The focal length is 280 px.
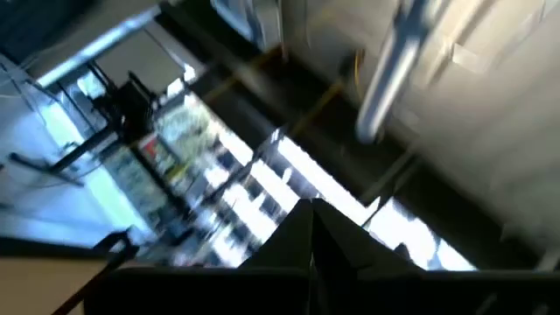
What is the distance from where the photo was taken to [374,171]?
126.51 inches

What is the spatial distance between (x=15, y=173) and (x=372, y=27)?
3282 millimetres

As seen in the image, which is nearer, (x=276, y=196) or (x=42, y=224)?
(x=42, y=224)

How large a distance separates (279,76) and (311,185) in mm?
1506

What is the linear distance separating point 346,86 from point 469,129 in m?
1.44

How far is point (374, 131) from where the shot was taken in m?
2.52

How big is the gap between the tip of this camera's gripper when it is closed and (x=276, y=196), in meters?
3.18

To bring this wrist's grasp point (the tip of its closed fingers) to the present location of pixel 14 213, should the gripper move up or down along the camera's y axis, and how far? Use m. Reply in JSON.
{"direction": "down", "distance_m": 0.337}

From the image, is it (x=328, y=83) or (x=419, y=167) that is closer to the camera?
(x=419, y=167)

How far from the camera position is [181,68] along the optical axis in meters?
3.63

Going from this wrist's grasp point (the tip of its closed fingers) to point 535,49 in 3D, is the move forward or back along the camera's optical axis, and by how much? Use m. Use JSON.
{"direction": "forward", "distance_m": 1.613}

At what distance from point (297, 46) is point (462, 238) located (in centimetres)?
290.3

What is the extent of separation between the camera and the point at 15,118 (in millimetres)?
2931

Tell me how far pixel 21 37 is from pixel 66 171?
1692 millimetres

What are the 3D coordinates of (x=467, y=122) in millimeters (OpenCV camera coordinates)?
(1587, -320, 2406)

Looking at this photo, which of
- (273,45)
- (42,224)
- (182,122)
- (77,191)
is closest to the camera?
(42,224)

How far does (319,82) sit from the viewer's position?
3645 millimetres

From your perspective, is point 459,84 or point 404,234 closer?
point 459,84

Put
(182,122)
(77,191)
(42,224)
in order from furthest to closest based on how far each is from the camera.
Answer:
(182,122), (77,191), (42,224)

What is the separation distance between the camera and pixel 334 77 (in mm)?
3472

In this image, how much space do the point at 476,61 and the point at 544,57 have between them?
0.37 m

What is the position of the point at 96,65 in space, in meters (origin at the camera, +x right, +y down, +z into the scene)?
(-2.365, -1.211, 3.569)

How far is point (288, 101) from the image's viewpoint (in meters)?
3.58

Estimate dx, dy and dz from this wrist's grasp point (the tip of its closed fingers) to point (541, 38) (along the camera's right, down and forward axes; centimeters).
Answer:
(152.7, -74.0, 155.9)

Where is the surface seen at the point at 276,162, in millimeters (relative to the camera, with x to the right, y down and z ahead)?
(-76, 24, 3361)

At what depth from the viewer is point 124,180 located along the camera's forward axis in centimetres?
328.3

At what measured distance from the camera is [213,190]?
327.8 centimetres
